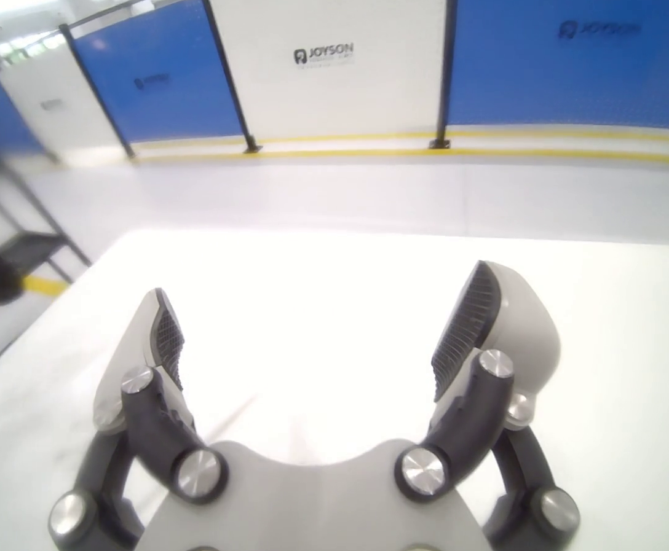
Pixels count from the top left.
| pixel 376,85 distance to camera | 191 cm |
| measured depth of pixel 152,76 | 223 cm |
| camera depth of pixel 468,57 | 164 cm |
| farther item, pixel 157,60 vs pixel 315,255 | pixel 157,60 |
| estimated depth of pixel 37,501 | 25 cm |
